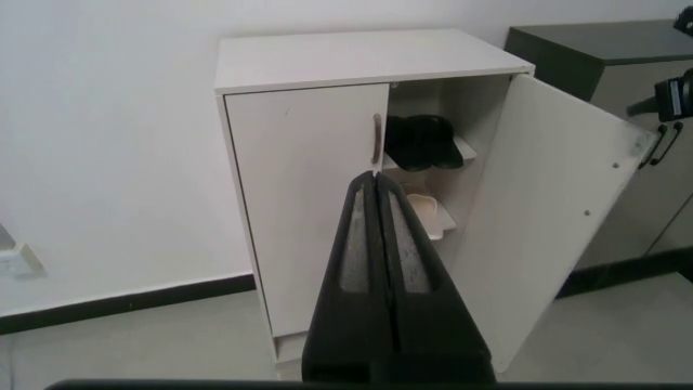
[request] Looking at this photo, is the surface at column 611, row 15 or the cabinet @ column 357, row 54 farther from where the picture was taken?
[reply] surface at column 611, row 15
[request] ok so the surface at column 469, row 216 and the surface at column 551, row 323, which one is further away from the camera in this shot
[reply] surface at column 551, row 323
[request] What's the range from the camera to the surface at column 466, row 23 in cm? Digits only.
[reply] 71.0
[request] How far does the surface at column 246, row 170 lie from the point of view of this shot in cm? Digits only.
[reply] 48.9
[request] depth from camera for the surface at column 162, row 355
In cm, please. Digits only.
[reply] 85.9
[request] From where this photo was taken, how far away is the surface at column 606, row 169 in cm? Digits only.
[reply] 47.0
